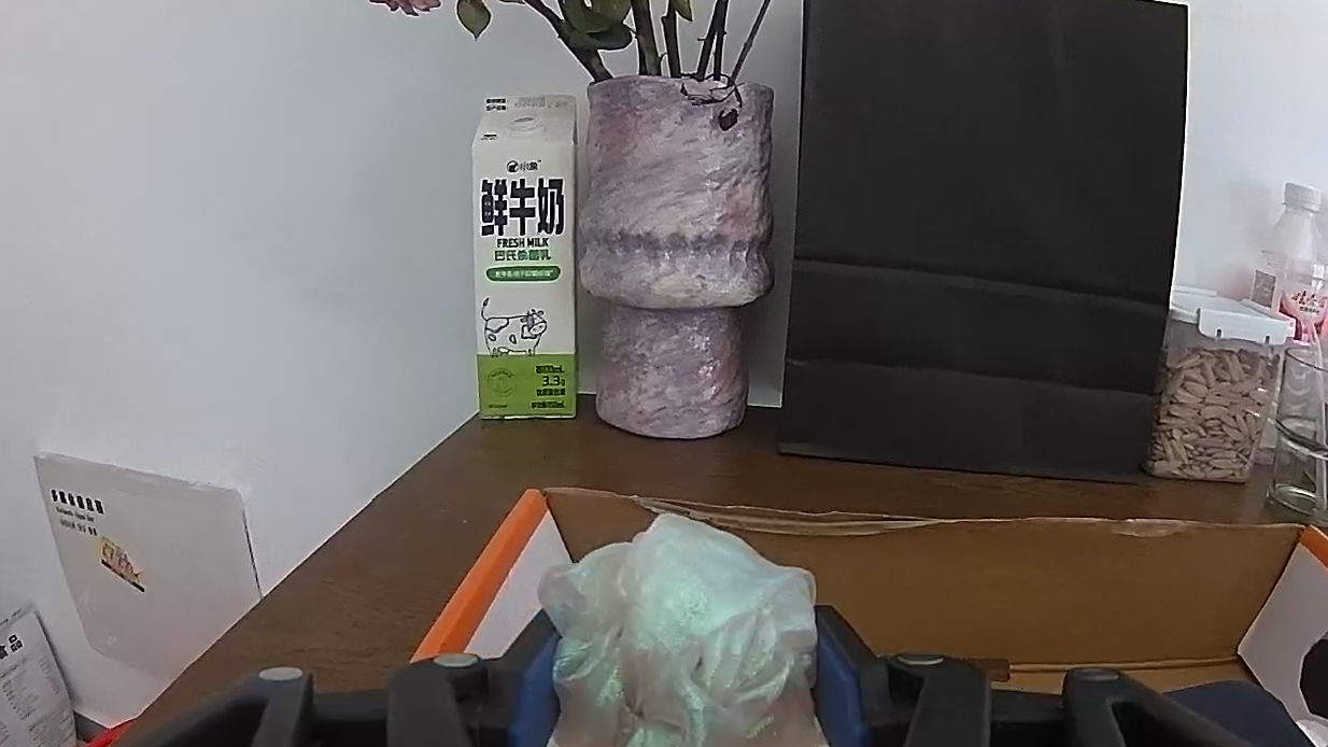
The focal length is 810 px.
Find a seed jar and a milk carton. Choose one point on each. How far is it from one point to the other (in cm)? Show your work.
Seed jar: at (1210, 405), depth ≈ 49.2 cm
Milk carton: at (524, 255), depth ≈ 55.8 cm
Difference in the image plane ≈ 50.3 cm
Depth difference = 55.8 − 49.2 = 6.6 cm
Total distance = √(difference in the image plane² + depth difference²) = √(50.3² + 6.6²) = 50.7 cm
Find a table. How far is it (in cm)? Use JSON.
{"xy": [375, 568], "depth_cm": 38.5}
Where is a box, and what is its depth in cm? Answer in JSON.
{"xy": [913, 568], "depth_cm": 30.2}
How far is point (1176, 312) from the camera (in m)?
0.475
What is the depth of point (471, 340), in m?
0.693
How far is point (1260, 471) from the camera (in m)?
0.514
